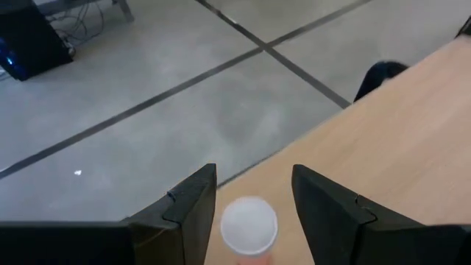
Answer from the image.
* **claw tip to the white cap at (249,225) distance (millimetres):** 23
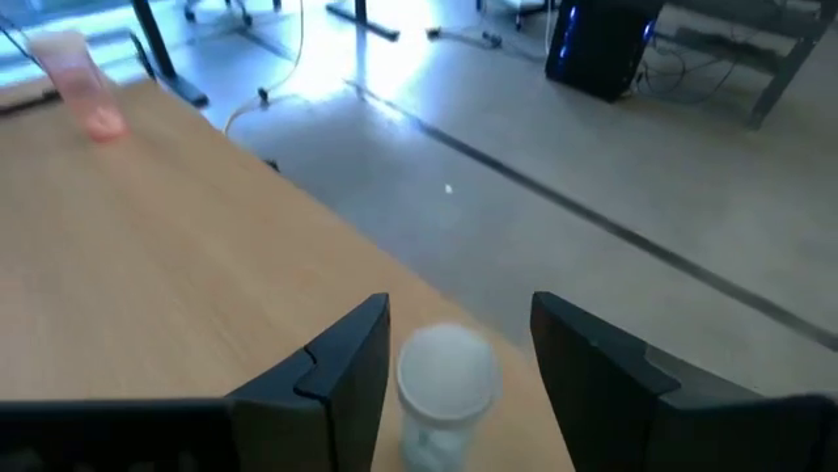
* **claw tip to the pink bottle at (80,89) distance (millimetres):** 282
